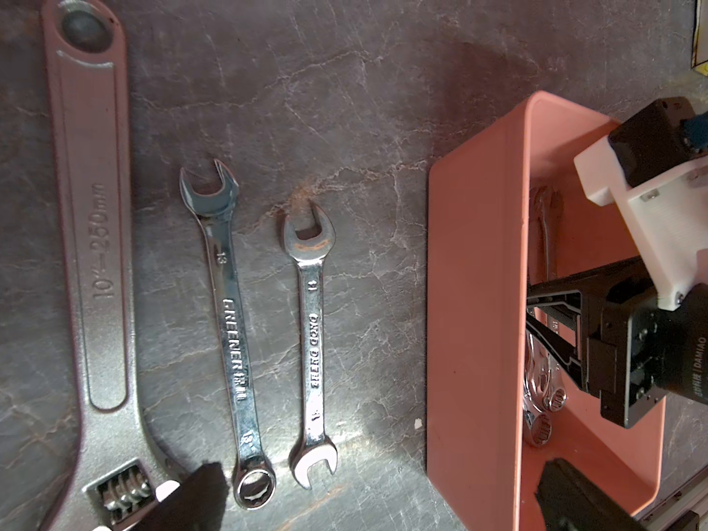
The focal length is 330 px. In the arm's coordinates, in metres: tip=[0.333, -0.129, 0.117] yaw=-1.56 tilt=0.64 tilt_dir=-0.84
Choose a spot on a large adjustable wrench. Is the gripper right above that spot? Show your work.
Large adjustable wrench: pixel (124, 477)
Spot straight below the gripper: (292, 374)
Offset right in the picture ≈ -0.076 m
Offset up in the picture ≈ -0.029 m
Picture right, in the arm's axes = (cos(yaw), sin(yaw)) = (cos(-1.56), sin(-1.56)) = (0.011, -1.000)
Picture up, in the arm's axes = (-sin(yaw), cos(yaw)) = (1.000, 0.011)
Move = offset right × picture right + offset up × picture up = -0.076 × (0.011, -1.000) + (-0.029) × (1.000, 0.011) = (-0.030, 0.076) m
New position = tip + move = (0.333, -0.129) + (-0.030, 0.076) = (0.303, -0.053) m
Length of the move = √((-0.030)² + 0.076²) = 0.082 m
Lined up (within 0.02 m)? 0.082 ≥ 0.02, so no
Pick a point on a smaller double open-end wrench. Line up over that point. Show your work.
Smaller double open-end wrench: pixel (313, 448)
Spot straight below the gripper: (292, 374)
Offset right in the picture ≈ 0.011 m
Offset up in the picture ≈ -0.042 m
Picture right, in the arm's axes = (cos(yaw), sin(yaw)) = (cos(-1.56), sin(-1.56)) = (0.011, -1.000)
Picture up, in the arm's axes = (-sin(yaw), cos(yaw)) = (1.000, 0.011)
Move = offset right × picture right + offset up × picture up = 0.011 × (0.011, -1.000) + (-0.042) × (1.000, 0.011) = (-0.042, -0.011) m
New position = tip + move = (0.333, -0.129) + (-0.042, -0.011) = (0.291, -0.140) m
Length of the move = √((-0.042)² + (-0.011)²) = 0.043 m
Lined up already (within 0.02 m)? 0.043 ≥ 0.02, so no
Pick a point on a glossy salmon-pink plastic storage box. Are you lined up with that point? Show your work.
Glossy salmon-pink plastic storage box: pixel (482, 466)
Spot straight below the gripper: (292, 374)
Offset right in the picture ≈ 0.085 m
Offset up in the picture ≈ -0.043 m
Picture right, in the arm's axes = (cos(yaw), sin(yaw)) = (cos(-1.56), sin(-1.56)) = (0.011, -1.000)
Picture up, in the arm's axes = (-sin(yaw), cos(yaw)) = (1.000, 0.011)
Move = offset right × picture right + offset up × picture up = 0.085 × (0.011, -1.000) + (-0.043) × (1.000, 0.011) = (-0.042, -0.085) m
New position = tip + move = (0.333, -0.129) + (-0.042, -0.085) = (0.291, -0.214) m
Length of the move = √((-0.042)² + (-0.085)²) = 0.095 m
Lined up (within 0.02 m)? 0.095 ≥ 0.02, so no
